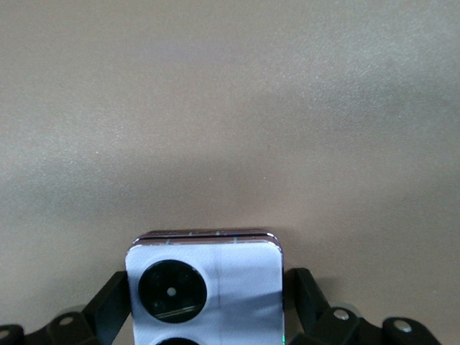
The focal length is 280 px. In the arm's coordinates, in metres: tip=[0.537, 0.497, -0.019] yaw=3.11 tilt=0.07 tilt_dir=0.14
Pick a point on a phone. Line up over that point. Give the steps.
Phone: pixel (205, 280)
Spot straight below the gripper: (213, 274)
Gap right in the picture ≈ 0.000 m
Gap up in the picture ≈ 0.016 m (measured parallel to the ground, though from here the point appears below the landing spot)
Picture right, in the arm's axes = (cos(yaw), sin(yaw)) = (cos(3.11), sin(3.11)) = (-1.000, 0.032)
Picture up, in the arm's axes = (-sin(yaw), cos(yaw)) = (-0.032, -1.000)
Move = gap right × picture right + gap up × picture up = 0.000 × (-1.000, 0.032) + 0.016 × (-0.032, -1.000) = (-0.001, -0.016) m
New position = tip + move = (0.537, 0.497) + (-0.001, -0.016) = (0.536, 0.481) m
Distance to move = √((-0.001)² + (-0.016)²) = 0.016 m
Already lined up (within 0.02 m)? 0.016 < 0.02, so yes
